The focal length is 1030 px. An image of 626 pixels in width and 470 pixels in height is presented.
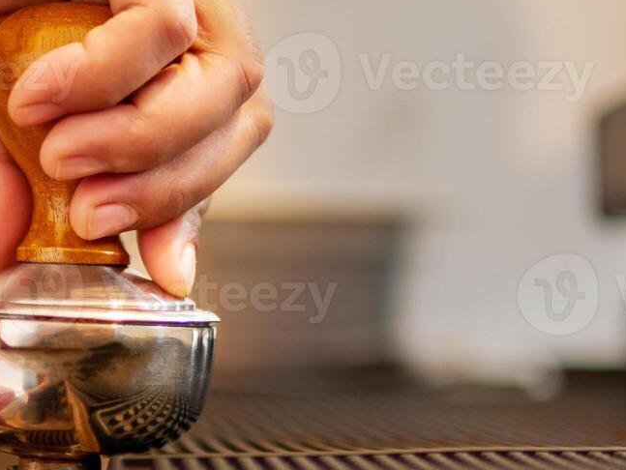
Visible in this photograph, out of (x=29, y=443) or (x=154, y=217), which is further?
(x=154, y=217)

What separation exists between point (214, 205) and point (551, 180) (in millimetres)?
636

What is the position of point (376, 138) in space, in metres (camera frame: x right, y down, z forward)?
(0.12, -0.17, 1.90)

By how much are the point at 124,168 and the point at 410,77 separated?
63.8 inches

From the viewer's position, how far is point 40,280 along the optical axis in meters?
0.31

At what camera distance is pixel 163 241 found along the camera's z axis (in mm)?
379

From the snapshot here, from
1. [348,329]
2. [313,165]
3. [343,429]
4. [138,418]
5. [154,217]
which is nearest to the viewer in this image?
[138,418]

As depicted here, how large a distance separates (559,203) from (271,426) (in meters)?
1.52

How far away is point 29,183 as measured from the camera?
37 cm

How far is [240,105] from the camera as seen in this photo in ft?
1.39

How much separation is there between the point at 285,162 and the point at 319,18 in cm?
27

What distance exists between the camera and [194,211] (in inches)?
16.8

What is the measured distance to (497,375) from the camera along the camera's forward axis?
3.96 feet

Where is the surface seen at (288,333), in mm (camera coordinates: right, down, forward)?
(-33, 135, 1411)

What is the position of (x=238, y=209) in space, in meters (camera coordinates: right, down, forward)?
(-0.13, -0.04, 1.79)

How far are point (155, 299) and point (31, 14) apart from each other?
0.35 ft

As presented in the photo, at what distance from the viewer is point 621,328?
1882 millimetres

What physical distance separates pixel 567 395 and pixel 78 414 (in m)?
0.58

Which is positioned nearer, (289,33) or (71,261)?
(71,261)

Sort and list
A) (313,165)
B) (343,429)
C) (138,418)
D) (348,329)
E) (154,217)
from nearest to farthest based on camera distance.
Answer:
(138,418)
(154,217)
(343,429)
(348,329)
(313,165)

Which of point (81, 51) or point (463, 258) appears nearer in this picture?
point (81, 51)

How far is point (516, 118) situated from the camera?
1.96m

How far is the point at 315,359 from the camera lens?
1.38m
